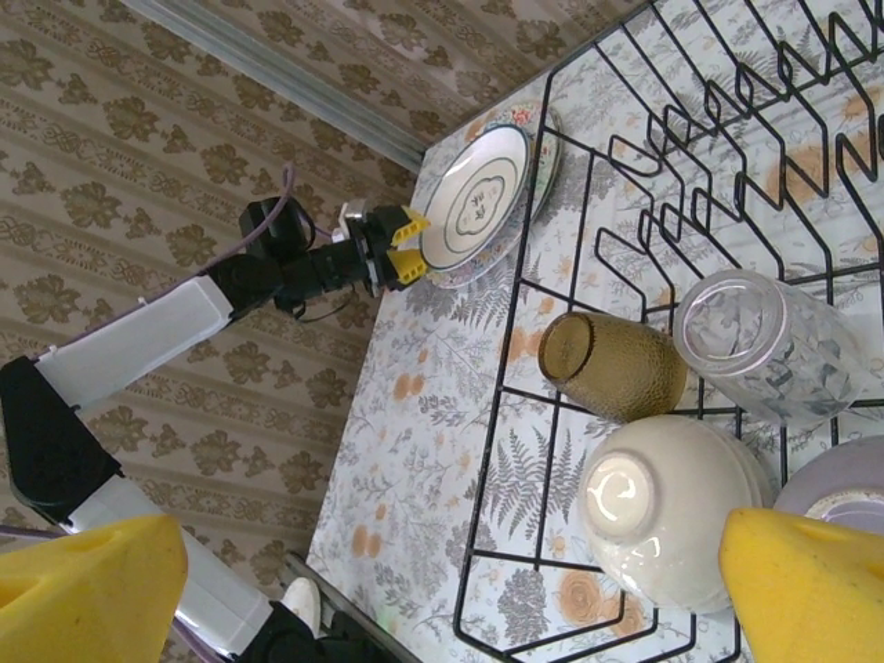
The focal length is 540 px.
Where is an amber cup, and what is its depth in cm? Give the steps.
Location: (611, 362)
Endpoints: (539, 347), (684, 389)
Apparent size = √((684 - 539)² + (389 - 347)²) = 151 px
Real size ≈ 9.8 cm
Depth = focal length · real size / apparent size = 540 · 9.8 / 151 = 35.0 cm
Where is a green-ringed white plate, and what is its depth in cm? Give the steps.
Location: (477, 206)
Endpoints: (430, 268), (519, 128)
Apparent size = √((519 - 430)² + (268 - 128)²) = 166 px
Real size ≈ 20.3 cm
Depth = focal length · real size / apparent size = 540 · 20.3 / 166 = 66.0 cm
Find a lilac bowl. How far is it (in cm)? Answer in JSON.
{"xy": [846, 477], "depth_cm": 21.9}
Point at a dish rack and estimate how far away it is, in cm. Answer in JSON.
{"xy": [511, 315], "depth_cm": 39.5}
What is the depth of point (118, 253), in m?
0.751
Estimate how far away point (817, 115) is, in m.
0.371
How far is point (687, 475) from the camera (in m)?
0.282
